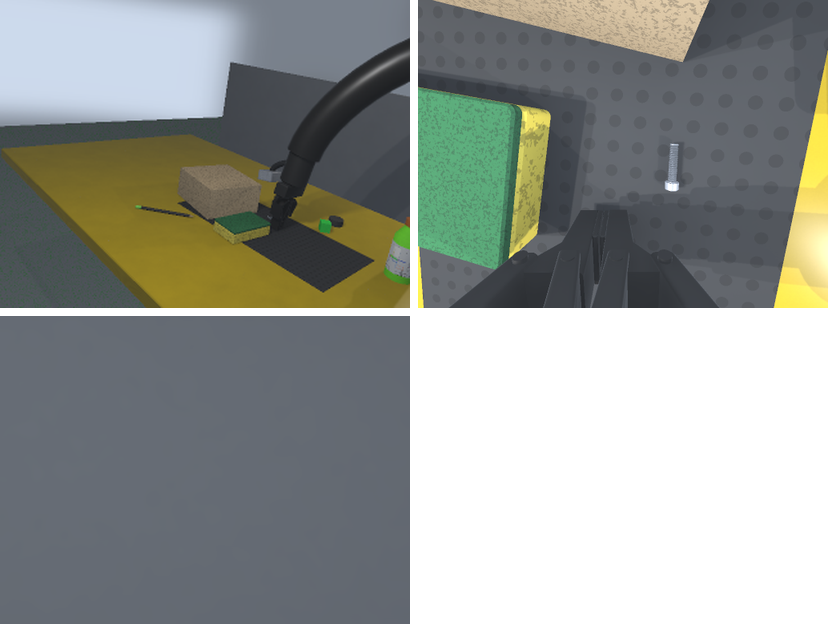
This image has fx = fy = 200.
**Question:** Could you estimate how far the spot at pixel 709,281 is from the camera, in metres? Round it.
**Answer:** 0.10

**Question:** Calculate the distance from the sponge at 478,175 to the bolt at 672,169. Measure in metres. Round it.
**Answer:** 0.08

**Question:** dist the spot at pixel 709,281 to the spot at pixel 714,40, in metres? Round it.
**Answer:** 0.11

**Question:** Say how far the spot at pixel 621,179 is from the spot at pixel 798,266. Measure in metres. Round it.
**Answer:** 0.09

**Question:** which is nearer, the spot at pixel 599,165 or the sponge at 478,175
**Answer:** sponge at 478,175

